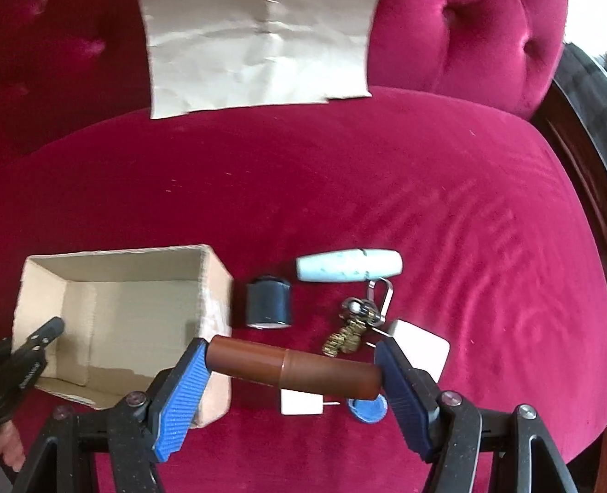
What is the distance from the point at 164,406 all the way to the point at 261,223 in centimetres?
20.7

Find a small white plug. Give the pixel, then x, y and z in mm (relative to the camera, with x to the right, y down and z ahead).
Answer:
(300, 402), at (-1, 110, 179)

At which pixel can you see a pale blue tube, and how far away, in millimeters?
(349, 267), 222 millimeters

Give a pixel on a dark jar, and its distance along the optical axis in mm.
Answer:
(268, 303), 202 mm

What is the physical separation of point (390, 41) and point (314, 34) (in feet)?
0.354

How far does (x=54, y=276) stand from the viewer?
0.688 ft

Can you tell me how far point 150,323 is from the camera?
21.5 centimetres

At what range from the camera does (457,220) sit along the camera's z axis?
0.874 ft

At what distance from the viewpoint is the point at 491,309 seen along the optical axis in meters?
0.231

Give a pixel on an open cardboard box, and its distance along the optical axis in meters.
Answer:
(213, 289), 0.175 meters

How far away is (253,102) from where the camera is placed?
33.3 cm

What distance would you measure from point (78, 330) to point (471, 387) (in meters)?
0.383

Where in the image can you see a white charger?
(422, 351)

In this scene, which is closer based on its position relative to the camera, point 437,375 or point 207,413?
point 207,413

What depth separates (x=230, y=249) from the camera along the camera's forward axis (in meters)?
0.249

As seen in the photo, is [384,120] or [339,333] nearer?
[339,333]

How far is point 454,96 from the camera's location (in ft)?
1.247

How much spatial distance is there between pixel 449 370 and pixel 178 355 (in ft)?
0.769

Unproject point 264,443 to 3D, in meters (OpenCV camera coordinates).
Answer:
(-0.030, 0.154, 0.182)

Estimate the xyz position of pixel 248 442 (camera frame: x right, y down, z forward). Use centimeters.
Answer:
(-4.3, 15.4, 18.2)

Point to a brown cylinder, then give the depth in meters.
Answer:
[296, 367], 0.101 meters

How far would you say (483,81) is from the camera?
346 millimetres
